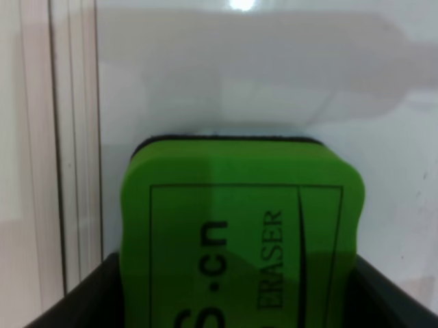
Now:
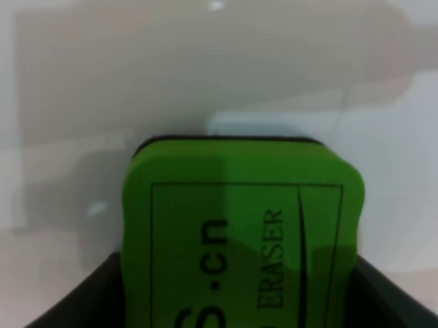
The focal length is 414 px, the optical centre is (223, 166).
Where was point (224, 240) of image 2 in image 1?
moved
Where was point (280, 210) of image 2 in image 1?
moved
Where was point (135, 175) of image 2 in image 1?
moved
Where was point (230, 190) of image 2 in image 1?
moved
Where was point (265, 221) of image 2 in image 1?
moved
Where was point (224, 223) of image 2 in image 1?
moved
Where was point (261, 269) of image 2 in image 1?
moved
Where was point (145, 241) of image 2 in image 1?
moved
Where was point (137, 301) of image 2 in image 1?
on the gripper
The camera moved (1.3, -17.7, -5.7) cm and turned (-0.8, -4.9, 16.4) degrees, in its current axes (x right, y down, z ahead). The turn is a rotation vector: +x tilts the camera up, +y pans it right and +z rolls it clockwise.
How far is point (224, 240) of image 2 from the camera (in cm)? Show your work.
Match in image 1: it moved, so can't triangulate
Estimated depth: about 10.4 cm
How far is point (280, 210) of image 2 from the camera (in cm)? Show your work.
Match in image 1: it moved, so can't triangulate
Estimated depth: about 10.3 cm
